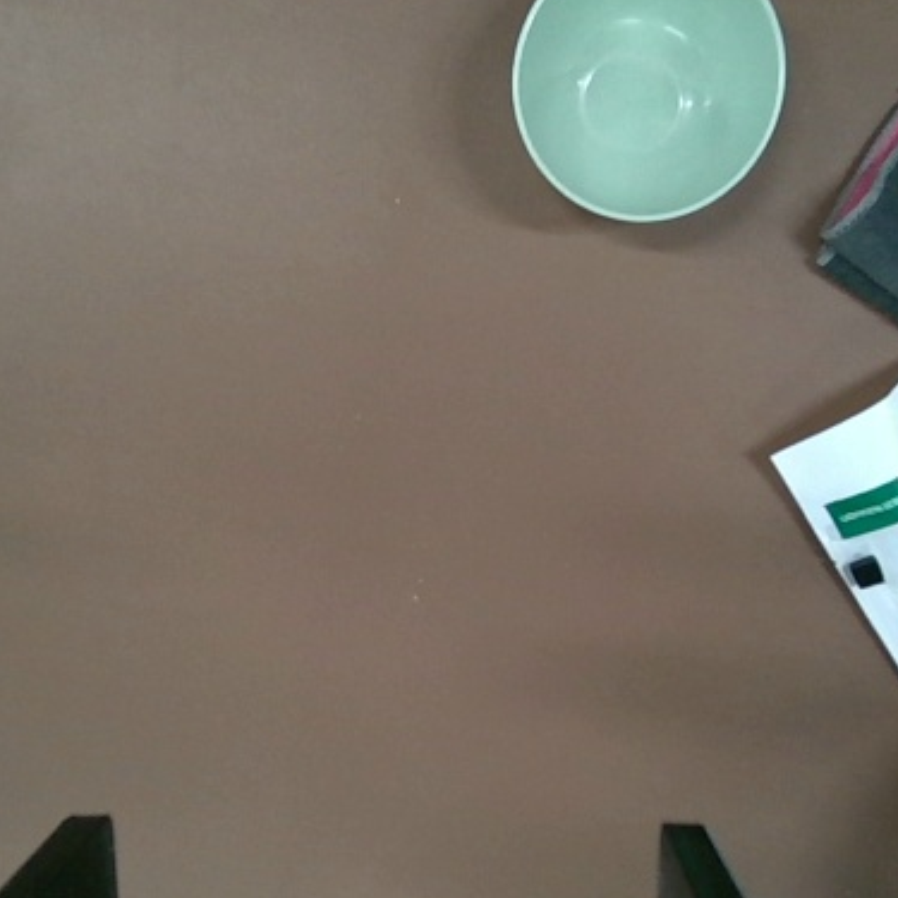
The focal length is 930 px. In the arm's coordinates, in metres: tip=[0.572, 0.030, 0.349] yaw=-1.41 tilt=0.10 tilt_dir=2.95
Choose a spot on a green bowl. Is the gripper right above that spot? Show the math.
Green bowl: at (650, 58)
Going straight down, the gripper lands at: (452, 478)
Gap right in the image ≈ 0.098 m
Gap up in the image ≈ 0.210 m
Image right, in the arm's axes = (cos(yaw), sin(yaw)) = (cos(-1.41), sin(-1.41)) = (0.160, -0.987)
Image up, in the arm's axes = (-sin(yaw), cos(yaw)) = (0.987, 0.160)
Move = gap right × image right + gap up × image up = 0.098 × (0.160, -0.987) + 0.210 × (0.987, 0.160) = (0.223, -0.063) m
New position = tip + move = (0.572, 0.030) + (0.223, -0.063) = (0.795, -0.033) m
Distance to move = √(0.223² + (-0.063)²) = 0.232 m
Lined up (within 0.02 m)? 0.232 ≥ 0.02, so no
